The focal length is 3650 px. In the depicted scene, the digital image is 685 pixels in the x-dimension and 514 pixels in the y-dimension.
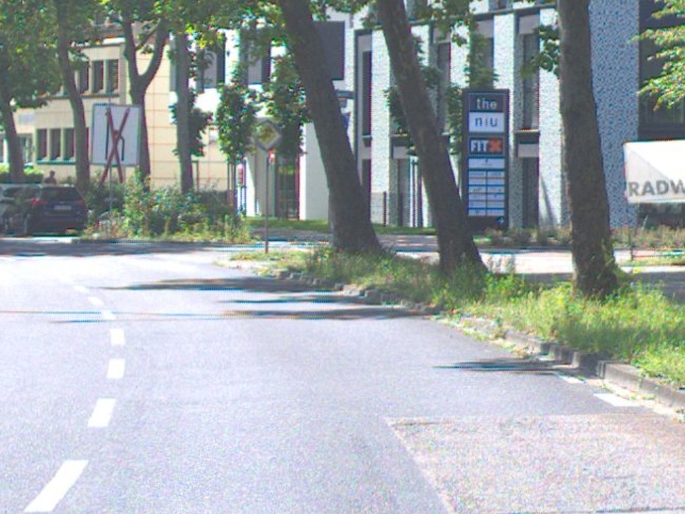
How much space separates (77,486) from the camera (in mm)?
17474

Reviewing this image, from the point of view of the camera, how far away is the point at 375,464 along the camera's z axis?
1872cm

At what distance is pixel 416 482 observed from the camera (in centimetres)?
1750

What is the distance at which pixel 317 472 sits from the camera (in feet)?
59.9

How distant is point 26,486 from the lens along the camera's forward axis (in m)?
17.3
